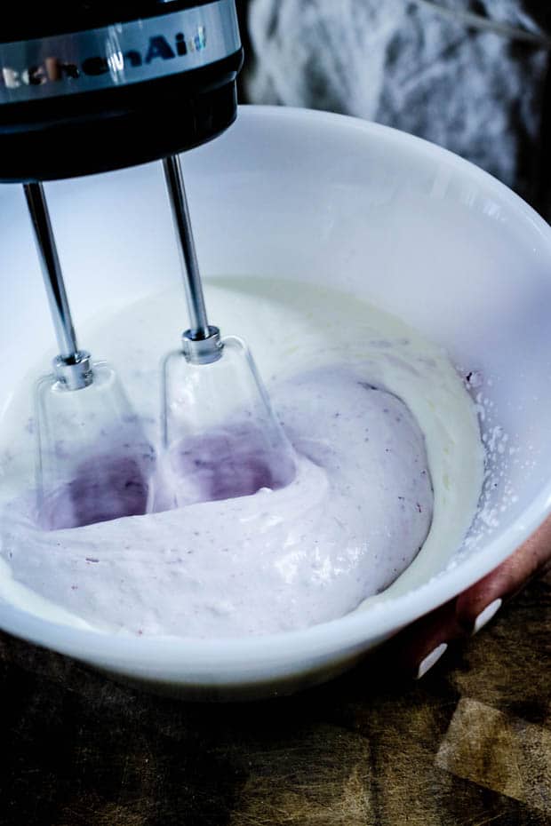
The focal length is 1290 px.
**What width must the gripper clear to close on the beater shaft seen at (196, 307)? Reply in plain English.**
6 millimetres, roughly.

